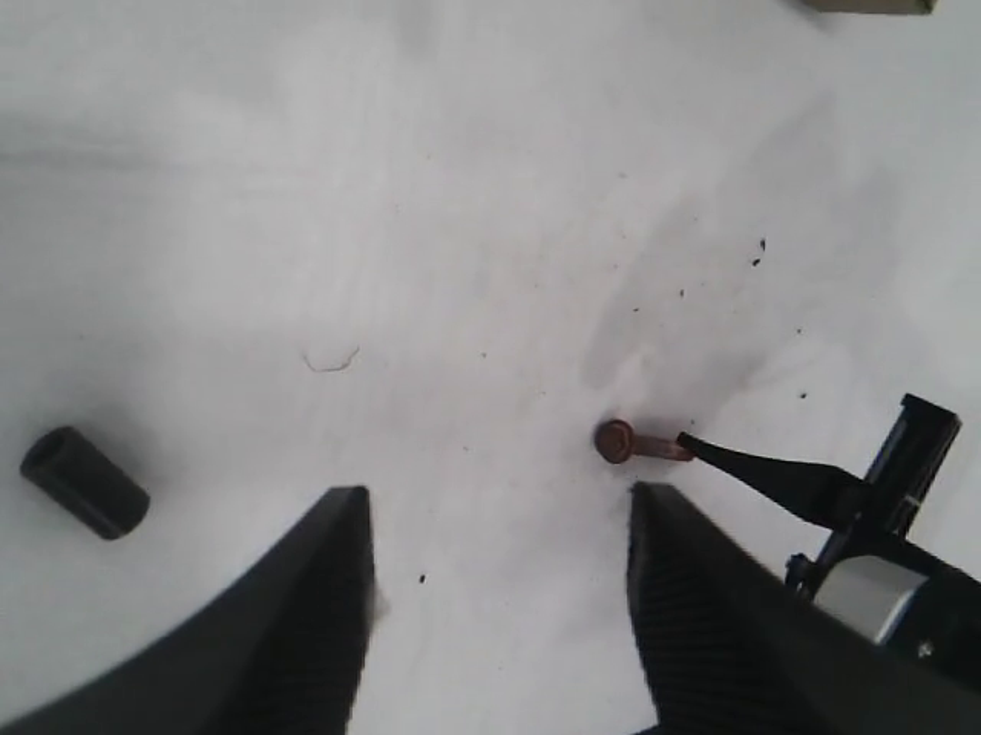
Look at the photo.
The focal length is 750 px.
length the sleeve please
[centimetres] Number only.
3.9
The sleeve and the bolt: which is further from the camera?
bolt
